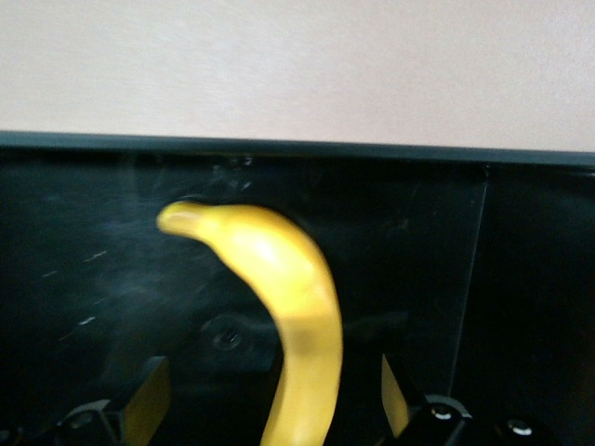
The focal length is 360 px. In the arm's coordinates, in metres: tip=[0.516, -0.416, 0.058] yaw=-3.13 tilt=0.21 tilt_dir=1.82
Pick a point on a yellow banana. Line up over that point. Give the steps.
Yellow banana: pixel (290, 306)
Spot straight below the gripper: (278, 331)
Offset right in the picture ≈ 0.006 m
Offset up in the picture ≈ 0.016 m
Picture right, in the arm's axes = (cos(yaw), sin(yaw)) = (cos(-3.13), sin(-3.13)) = (-1.000, -0.012)
Picture up, in the arm's axes = (-sin(yaw), cos(yaw)) = (0.012, -1.000)
Move = offset right × picture right + offset up × picture up = 0.006 × (-1.000, -0.012) + 0.016 × (0.012, -1.000) = (-0.006, -0.016) m
Goal = tip + move = (0.516, -0.416) + (-0.006, -0.016) = (0.510, -0.432) m
Distance to move = √((-0.006)² + (-0.016)²) = 0.017 m
Lined up already (within 0.02 m)? 0.017 < 0.02, so yes
